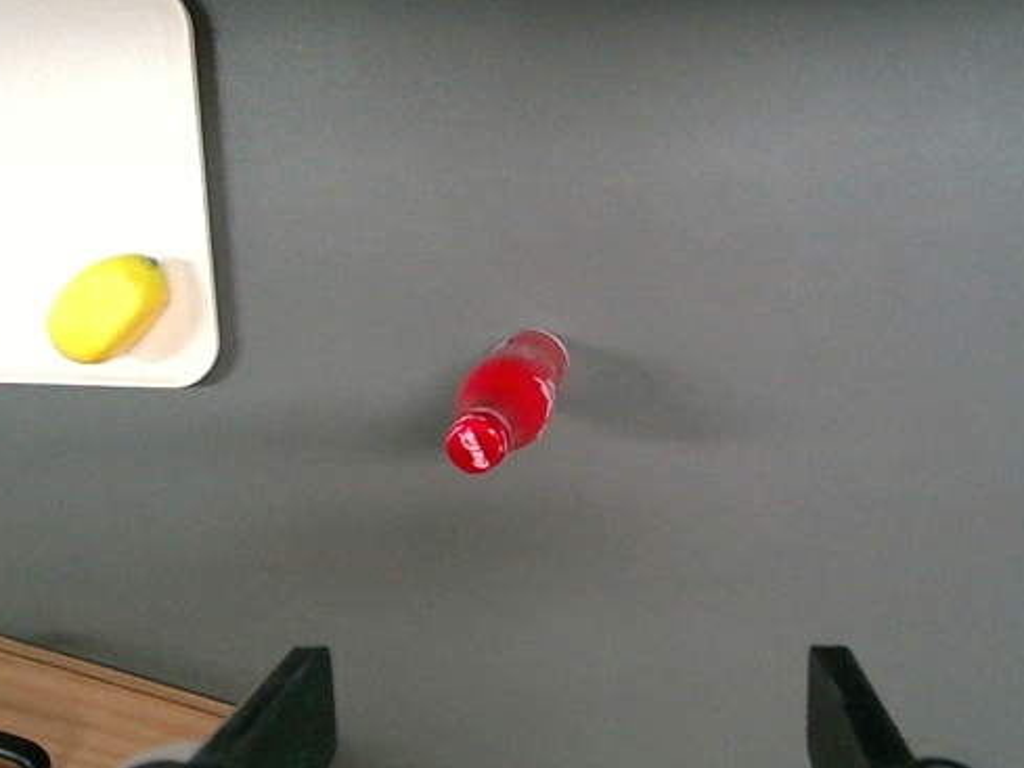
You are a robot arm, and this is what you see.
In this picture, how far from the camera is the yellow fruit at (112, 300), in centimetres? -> Around 50.2 centimetres.
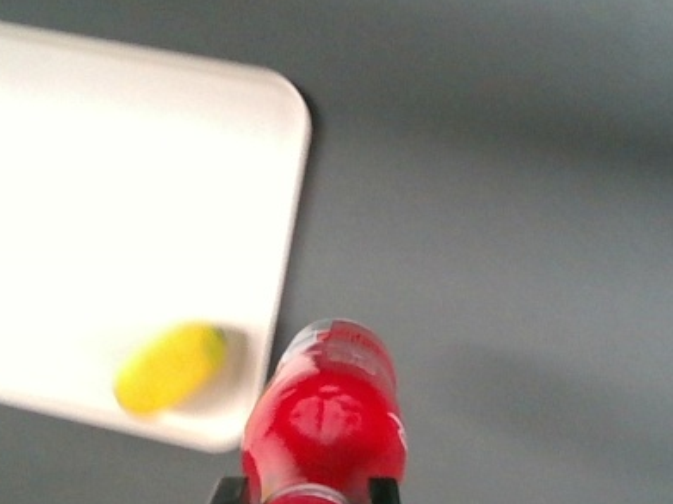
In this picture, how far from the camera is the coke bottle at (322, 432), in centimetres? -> Around 17.1 centimetres.
